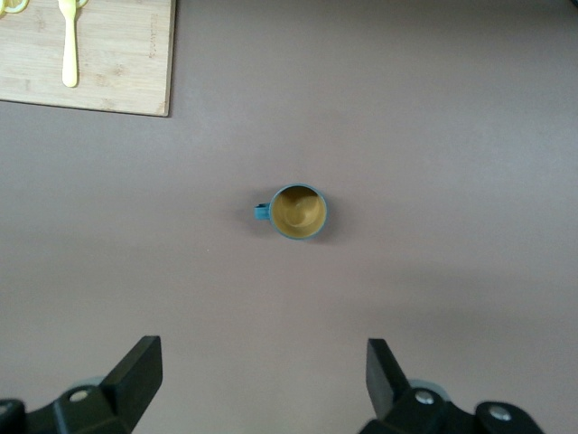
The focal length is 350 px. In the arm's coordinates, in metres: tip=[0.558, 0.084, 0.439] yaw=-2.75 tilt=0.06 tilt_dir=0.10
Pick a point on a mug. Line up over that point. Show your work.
Mug: at (295, 212)
Going straight down, the gripper lands at: (296, 227)
Error right in the picture ≈ -0.001 m
Error up in the picture ≈ 0.026 m
Picture right, in the arm's axes = (cos(yaw), sin(yaw)) = (cos(-2.75), sin(-2.75)) = (-0.924, -0.382)
Picture up, in the arm's axes = (-sin(yaw), cos(yaw)) = (0.382, -0.924)
Move = error right × picture right + error up × picture up = -0.001 × (-0.924, -0.382) + 0.026 × (0.382, -0.924) = (0.011, -0.024) m
Target = tip + move = (0.558, 0.084) + (0.011, -0.024) = (0.569, 0.060) m
Distance to move = √(0.011² + (-0.024)²) = 0.026 m
Lined up to begin with (within 0.02 m)? 0.026 ≥ 0.02, so no
